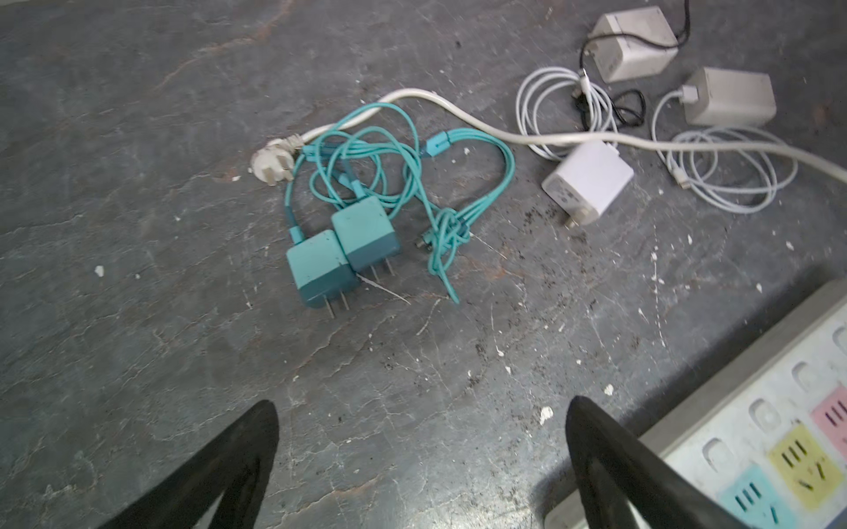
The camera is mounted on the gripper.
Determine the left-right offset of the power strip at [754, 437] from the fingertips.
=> right 21.2 cm
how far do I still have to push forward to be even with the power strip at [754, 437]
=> roughly 5.4 cm
